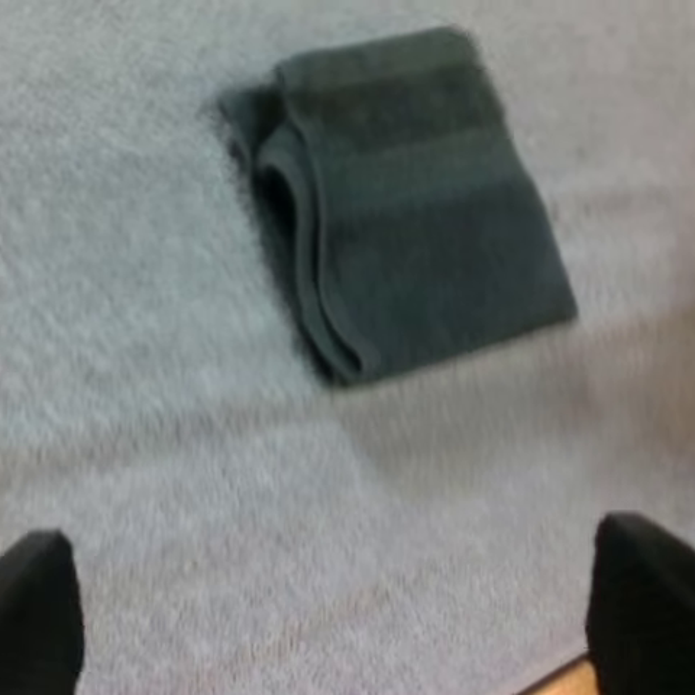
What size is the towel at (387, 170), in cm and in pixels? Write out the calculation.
Physical span ≈ 15.1 cm
Opposite edges: (343, 48), (454, 356)
Apparent span = √((454 - 343)² + (356 - 48)²) = 327 px
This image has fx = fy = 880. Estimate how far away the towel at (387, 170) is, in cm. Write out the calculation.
Distance = focal length × physical span / apparent span = 880 × 15.1 / 327 = 40.6 cm
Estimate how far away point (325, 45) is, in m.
0.412
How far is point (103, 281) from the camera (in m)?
0.325
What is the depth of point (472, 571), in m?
0.380
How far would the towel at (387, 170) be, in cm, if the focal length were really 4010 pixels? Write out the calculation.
Distance = focal length × physical span / apparent span = 4010 × 15.1 / 327 = 185.2 cm
